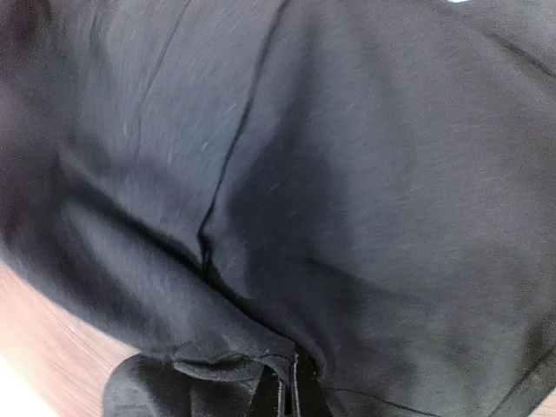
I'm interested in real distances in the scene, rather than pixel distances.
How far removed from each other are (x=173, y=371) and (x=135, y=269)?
0.06 metres

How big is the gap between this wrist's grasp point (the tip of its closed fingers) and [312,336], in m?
0.03

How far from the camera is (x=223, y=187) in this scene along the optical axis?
12.6 cm

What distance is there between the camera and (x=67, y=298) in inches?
5.26

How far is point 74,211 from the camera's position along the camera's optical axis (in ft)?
0.44

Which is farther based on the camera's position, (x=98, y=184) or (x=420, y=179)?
(x=98, y=184)

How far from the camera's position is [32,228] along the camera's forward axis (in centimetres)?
13.4

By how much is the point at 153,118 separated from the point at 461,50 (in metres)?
0.15

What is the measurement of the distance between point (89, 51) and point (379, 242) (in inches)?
7.41

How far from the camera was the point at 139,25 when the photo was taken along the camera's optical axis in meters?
0.12

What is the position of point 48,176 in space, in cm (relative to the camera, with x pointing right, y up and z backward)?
(-14.2, 1.8, -13.9)

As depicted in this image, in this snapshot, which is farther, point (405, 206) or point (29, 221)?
point (29, 221)

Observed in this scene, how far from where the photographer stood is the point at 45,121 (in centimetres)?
13.9

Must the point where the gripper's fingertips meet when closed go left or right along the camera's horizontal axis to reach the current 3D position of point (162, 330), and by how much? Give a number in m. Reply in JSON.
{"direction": "left", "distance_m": 0.059}

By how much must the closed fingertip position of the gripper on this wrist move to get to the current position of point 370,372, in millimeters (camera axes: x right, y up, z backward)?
(39, -23, -26)

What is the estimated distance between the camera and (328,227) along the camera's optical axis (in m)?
0.12

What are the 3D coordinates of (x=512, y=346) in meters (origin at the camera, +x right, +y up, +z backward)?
(0.118, -0.071, -0.107)

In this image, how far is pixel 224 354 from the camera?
11.6 cm

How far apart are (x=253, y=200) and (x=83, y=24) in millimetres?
156

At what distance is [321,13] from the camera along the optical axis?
109 millimetres

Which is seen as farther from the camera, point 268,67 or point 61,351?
point 61,351

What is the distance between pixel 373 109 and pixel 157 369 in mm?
164

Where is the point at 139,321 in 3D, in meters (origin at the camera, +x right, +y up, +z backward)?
(-0.072, -0.058, -0.129)

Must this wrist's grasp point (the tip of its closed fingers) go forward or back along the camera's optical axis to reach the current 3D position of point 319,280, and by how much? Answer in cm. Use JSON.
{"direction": "forward", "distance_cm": 2.9}

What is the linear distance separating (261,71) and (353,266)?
92 millimetres
